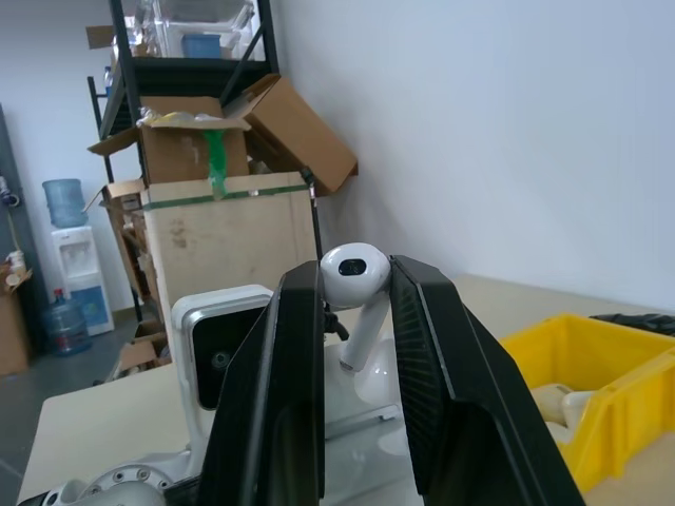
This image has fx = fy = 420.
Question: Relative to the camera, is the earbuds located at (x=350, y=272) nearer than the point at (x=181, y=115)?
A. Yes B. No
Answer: A

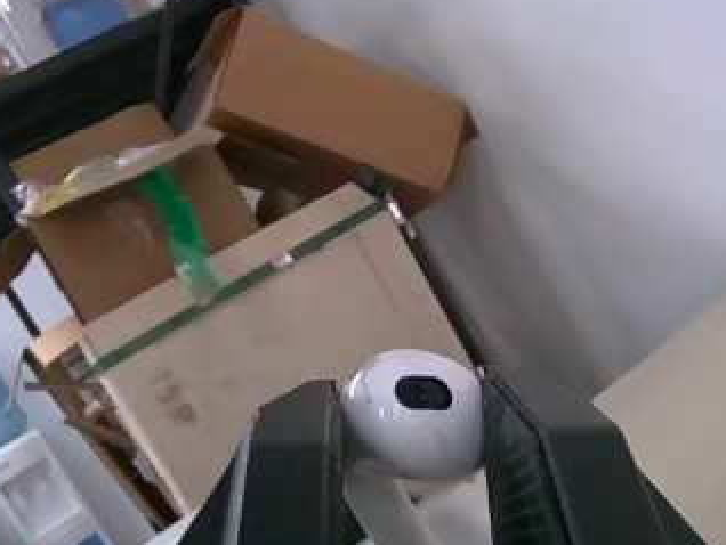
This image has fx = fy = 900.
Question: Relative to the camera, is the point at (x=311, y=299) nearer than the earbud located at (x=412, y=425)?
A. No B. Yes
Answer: A

